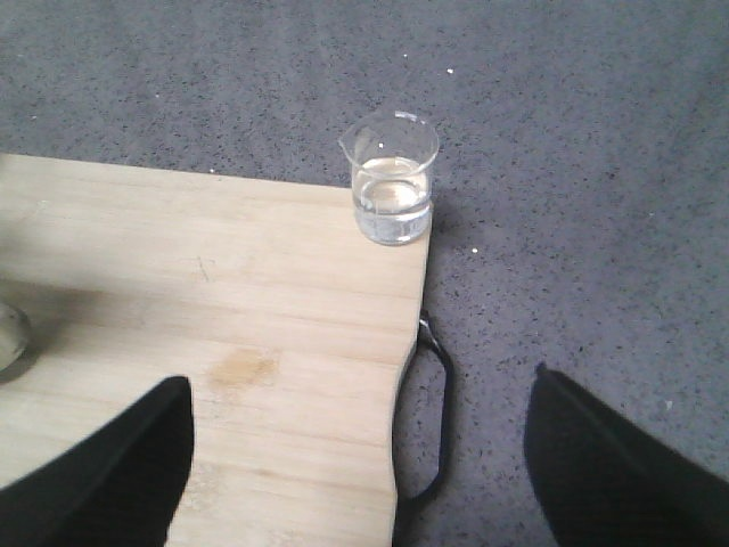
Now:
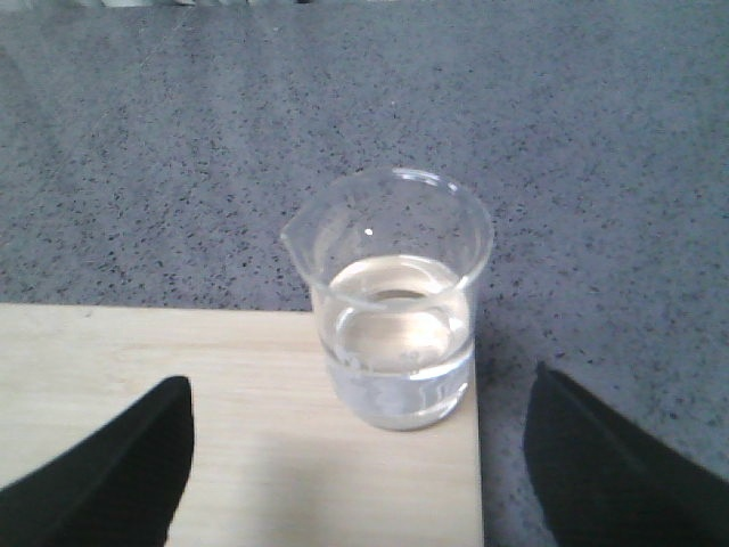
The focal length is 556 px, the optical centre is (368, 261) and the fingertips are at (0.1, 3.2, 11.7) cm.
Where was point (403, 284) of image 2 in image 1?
[397, 171]
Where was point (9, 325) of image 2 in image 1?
[176, 182]
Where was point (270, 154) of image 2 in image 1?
[318, 87]
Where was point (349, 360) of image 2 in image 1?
[367, 205]
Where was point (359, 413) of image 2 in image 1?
[369, 237]
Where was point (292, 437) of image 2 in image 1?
[335, 245]
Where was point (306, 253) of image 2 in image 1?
[351, 150]
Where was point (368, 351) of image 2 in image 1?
[376, 204]
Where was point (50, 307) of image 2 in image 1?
[196, 174]
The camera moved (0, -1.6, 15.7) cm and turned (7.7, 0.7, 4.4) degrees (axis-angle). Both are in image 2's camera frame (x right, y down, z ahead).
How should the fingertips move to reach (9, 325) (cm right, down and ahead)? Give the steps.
Match in image 1: (176, 182)
Lens distortion: small
Without the rotation = (176, 182) rotated by (-7.7, -0.7, -4.4) degrees = (167, 272)
Parallax in x = 167 − 9 = 158 px
Pixels from centre = 167 − 368 = -201 px
Depth = (focal length × move right − pixels from centre × move ahead) ÷ parallax = (556 × 0 − (-201) × 15.7) ÷ 158 = (0 − (-3155.7)) ÷ 158 = 3155.7 ÷ 158 = 20.0 cm
Right of the camera = (x − centre x) × depth ÷ focal length = (9 − 368) × 20.0 ÷ 556 = -12.9 cm
Down from the camera = (y − centre y) × depth ÷ focal length = (325 − 261) × 20.0 ÷ 556 = 2.3 cm
Offset = (right, down, depth) − fingertips = (-12.9, 2.3, 20.0) − (0.1, 3.2, 11.7) = (-13.0, -0.9, 8.3) cm
Between the fingers? no
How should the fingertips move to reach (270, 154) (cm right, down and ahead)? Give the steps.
Match in image 1: (318, 87)
Lens distortion: small
Without the rotation = (318, 87) rotated by (-7.7, -0.7, -4.4) degrees = (303, 170)
Parallax in x = 303 − 270 = 33 px
Pixels from centre = 303 − 368 = -65 px
Depth = (focal length × move right − pixels from centre × move ahead) ÷ parallax = (556 × 0 − (-65) × 15.7) ÷ 33 = (0 − (-1020.5)) ÷ 33 = 1020.5 ÷ 33 = 30.9 cm
Right of the camera = (x − centre x) × depth ÷ focal length = (270 − 368) × 30.9 ÷ 556 = -5.4 cm
Down from the camera = (y − centre y) × depth ÷ focal length = (154 − 261) × 30.9 ÷ 556 = -5.9 cm
Offset = (right, down, depth) − fingertips = (-5.4, -5.9, 30.9) − (0.1, 3.2, 11.7) = (-5.5, -9.1, 19.2) cm
Between the fingers? no
